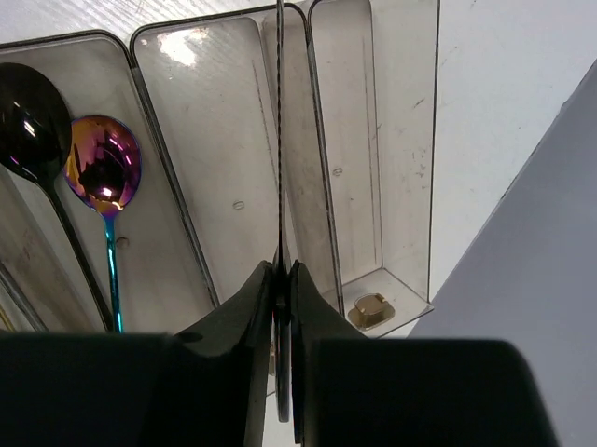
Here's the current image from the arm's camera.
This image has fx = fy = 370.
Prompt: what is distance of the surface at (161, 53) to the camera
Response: ~19.6 centimeters

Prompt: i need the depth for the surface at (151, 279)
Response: ~24.9 centimeters

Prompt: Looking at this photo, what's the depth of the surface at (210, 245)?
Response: ~25.7 centimeters

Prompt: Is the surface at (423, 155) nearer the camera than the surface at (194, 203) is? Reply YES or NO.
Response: NO

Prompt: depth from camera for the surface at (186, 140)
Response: ~22.1 centimeters

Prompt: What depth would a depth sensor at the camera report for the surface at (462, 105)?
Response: ~30.6 centimeters

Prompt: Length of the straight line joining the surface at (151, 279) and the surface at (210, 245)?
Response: ~4.6 centimeters

